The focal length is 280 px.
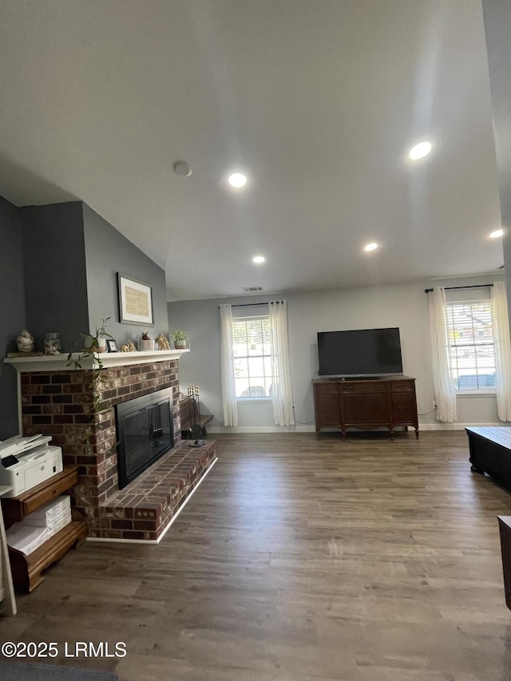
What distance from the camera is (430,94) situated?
5.70 ft

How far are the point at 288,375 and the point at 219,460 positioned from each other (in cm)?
176

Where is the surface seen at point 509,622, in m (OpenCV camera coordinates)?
(1.24, 1.38, 1.39)

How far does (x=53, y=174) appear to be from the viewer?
202cm

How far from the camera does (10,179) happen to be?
203 centimetres

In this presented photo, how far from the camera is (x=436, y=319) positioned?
442 cm

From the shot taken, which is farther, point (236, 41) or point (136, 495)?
point (136, 495)

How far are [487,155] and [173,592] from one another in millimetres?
3777

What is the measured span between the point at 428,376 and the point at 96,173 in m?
4.95

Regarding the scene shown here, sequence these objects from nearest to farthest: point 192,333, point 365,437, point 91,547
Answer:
point 91,547 → point 365,437 → point 192,333

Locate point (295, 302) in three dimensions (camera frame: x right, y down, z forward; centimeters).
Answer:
(68, -64, 486)

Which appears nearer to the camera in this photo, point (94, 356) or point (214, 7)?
point (214, 7)

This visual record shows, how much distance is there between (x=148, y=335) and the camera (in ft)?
9.80

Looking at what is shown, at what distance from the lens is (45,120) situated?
1659 mm

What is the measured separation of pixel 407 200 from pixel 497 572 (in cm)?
286

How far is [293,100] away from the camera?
1.71 metres

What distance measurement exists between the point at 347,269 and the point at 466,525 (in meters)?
3.07

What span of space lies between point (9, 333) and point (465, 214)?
4272 mm

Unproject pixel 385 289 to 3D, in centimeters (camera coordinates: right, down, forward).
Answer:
(213, -84, 466)

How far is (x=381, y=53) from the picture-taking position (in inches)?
59.2

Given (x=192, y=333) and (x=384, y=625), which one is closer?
(x=384, y=625)

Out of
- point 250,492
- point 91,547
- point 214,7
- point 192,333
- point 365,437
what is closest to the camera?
point 214,7

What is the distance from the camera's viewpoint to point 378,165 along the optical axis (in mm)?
2230
